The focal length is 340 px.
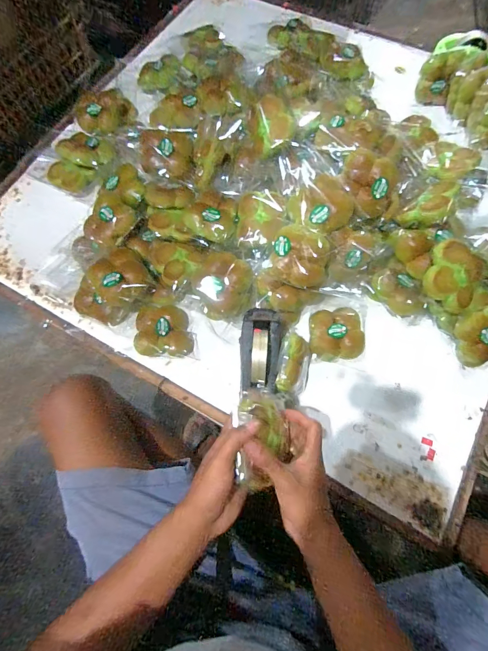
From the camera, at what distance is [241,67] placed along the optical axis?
36.60 inches

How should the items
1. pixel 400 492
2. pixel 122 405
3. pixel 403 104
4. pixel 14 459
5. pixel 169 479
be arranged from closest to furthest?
1. pixel 169 479
2. pixel 122 405
3. pixel 400 492
4. pixel 14 459
5. pixel 403 104

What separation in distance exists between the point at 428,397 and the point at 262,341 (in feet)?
1.160

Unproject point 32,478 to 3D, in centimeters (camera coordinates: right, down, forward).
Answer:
(-55.2, 40.0, 87.4)

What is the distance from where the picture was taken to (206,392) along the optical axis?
2.203 feet

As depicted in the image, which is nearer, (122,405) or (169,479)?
(169,479)

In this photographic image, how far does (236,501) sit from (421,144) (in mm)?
935

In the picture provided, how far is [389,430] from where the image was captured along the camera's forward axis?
2.094 ft

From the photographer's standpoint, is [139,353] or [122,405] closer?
[122,405]

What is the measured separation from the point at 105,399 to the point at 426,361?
603 mm

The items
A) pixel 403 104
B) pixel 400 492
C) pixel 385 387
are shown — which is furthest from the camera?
pixel 403 104

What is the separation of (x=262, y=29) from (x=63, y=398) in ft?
3.880

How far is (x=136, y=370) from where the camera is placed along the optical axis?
68.7 centimetres

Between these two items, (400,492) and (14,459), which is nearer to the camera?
(400,492)

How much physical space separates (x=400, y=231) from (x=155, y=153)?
0.570 metres

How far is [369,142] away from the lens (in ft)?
2.220

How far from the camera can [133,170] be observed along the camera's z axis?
77.5 centimetres

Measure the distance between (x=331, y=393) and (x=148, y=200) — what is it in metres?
0.567

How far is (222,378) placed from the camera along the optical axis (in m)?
0.692

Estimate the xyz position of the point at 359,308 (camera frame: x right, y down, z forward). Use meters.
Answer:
(0.240, -0.036, 0.699)

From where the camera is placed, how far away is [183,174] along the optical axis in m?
0.808

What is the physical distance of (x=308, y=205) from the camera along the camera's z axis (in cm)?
65.5

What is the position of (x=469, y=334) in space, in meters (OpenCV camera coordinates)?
(0.421, 0.017, 0.624)
